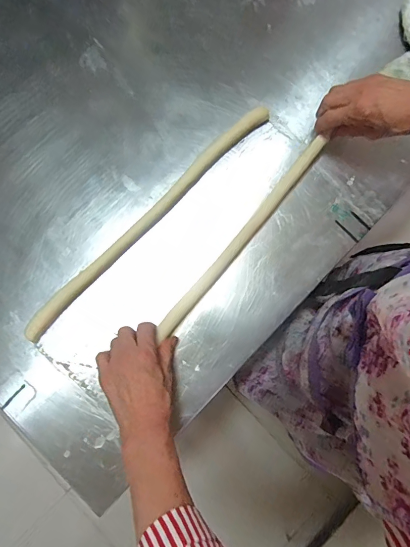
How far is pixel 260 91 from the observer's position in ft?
1.841

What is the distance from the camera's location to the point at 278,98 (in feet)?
1.843

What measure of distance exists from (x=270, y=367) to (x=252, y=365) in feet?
0.238

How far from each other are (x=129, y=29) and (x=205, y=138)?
0.217 m

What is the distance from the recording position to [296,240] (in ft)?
1.719

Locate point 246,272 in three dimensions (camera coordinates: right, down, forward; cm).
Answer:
(5.7, -0.1, 51.5)

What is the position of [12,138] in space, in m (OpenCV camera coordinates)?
(-0.289, -0.202, 0.552)

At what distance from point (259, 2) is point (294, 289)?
46.4cm

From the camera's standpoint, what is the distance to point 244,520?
1.240m

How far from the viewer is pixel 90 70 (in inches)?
22.33

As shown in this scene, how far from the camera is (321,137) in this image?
0.507 m

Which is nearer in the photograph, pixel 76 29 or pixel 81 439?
pixel 81 439

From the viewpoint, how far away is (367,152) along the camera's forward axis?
0.541 metres

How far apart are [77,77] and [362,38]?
0.449 m

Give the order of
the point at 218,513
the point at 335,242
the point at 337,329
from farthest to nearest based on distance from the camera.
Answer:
the point at 218,513
the point at 335,242
the point at 337,329

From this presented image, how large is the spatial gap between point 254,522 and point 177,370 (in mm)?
1051

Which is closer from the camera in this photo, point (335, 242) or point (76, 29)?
point (335, 242)

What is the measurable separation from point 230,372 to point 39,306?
0.275 metres

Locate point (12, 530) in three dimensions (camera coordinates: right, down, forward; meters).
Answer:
(-0.794, 1.059, 1.519)

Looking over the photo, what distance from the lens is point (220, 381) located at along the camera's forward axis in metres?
0.488

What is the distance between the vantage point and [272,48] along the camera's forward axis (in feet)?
1.868

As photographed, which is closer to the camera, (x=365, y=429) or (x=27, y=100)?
(x=365, y=429)

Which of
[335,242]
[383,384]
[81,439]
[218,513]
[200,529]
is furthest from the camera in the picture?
[218,513]
